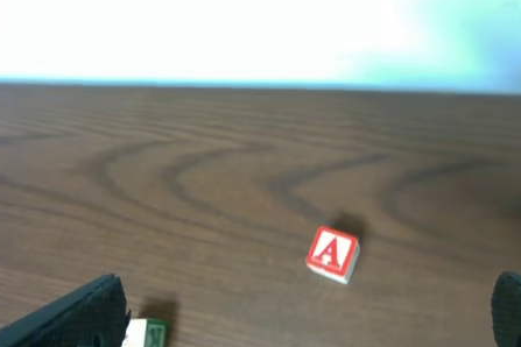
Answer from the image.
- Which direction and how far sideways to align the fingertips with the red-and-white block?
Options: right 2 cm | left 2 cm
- right 2 cm
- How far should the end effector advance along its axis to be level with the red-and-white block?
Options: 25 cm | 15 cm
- 15 cm
